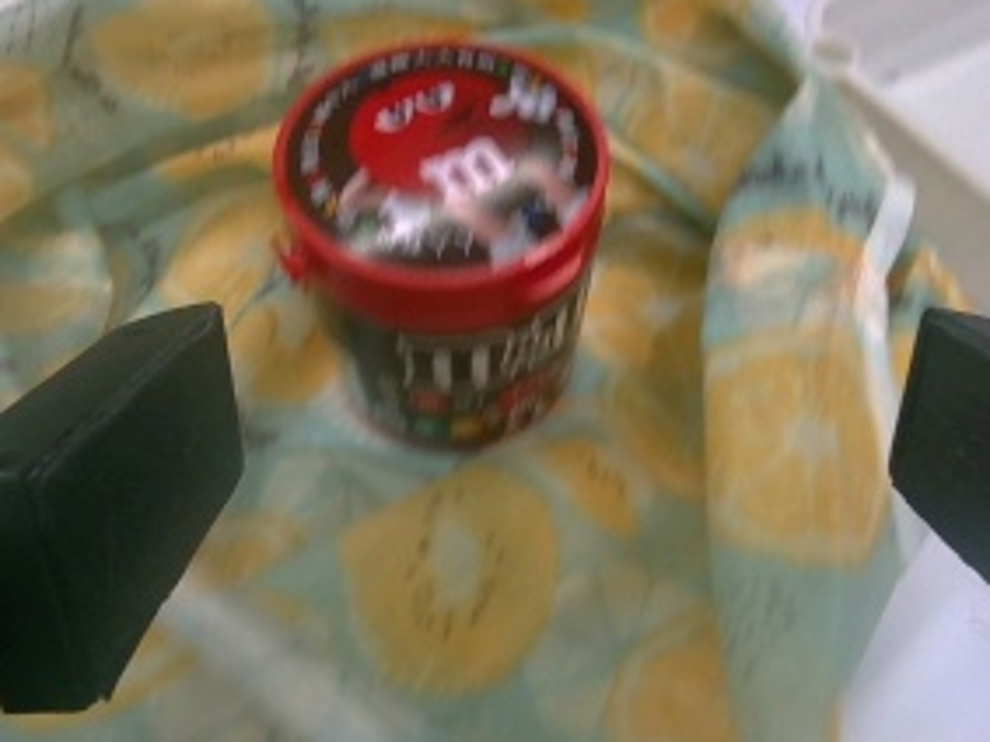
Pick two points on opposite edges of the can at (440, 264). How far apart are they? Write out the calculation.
Actual size ≈ 8.4 cm
Endpoints: (440, 43), (440, 446)
Size in the image = 446 - 43 = 403 px
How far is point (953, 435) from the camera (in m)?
0.085
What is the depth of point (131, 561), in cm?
7.3
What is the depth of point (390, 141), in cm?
14.2
